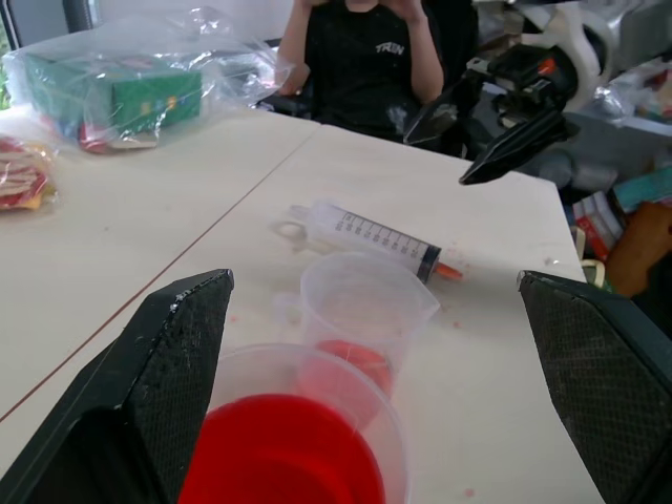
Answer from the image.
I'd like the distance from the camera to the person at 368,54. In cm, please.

about 102.7cm

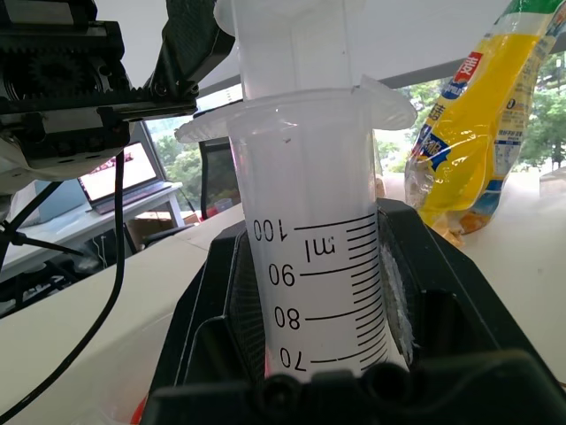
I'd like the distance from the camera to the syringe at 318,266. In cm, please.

about 7.6cm

